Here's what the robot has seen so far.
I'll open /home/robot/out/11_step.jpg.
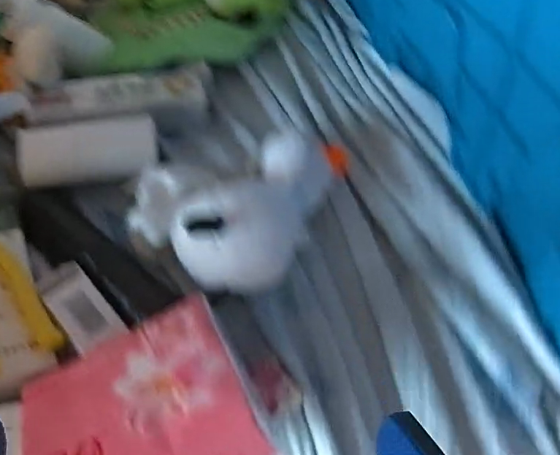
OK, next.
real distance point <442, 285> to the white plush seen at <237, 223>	0.131 m.
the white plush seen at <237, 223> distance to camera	0.232 m.
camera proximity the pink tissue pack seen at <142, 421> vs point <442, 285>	The pink tissue pack seen at <142, 421>.
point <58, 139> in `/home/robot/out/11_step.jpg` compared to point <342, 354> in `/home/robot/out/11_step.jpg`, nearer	Point <342, 354> in `/home/robot/out/11_step.jpg`.
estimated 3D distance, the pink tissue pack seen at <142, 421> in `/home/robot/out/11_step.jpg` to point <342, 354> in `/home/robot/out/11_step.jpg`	0.122 m.
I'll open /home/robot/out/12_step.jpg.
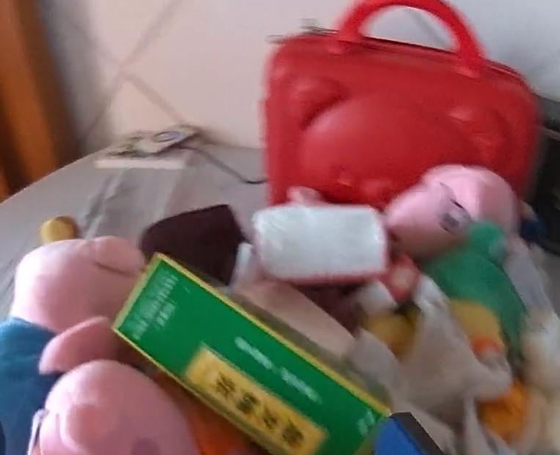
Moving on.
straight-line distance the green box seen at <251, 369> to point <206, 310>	0.038 m.
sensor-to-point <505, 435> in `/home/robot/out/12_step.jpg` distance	0.285 m.
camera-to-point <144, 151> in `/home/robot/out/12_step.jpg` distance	0.744 m.
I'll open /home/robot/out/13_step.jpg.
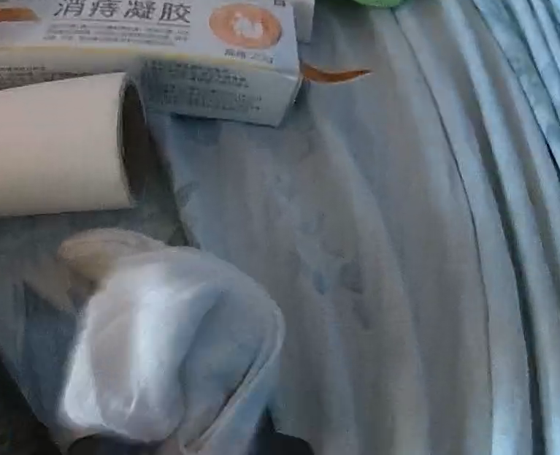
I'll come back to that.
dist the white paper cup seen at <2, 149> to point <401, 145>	0.141 m.
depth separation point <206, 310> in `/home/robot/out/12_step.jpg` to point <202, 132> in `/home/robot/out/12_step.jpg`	0.514 m.
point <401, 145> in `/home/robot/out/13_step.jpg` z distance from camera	0.169 m.
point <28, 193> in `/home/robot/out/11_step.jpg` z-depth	0.288 m.
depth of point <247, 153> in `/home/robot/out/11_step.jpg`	0.331 m.
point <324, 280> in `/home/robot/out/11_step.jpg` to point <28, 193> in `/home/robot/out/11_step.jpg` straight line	0.215 m.
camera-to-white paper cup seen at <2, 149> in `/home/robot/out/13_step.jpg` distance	0.118 m.
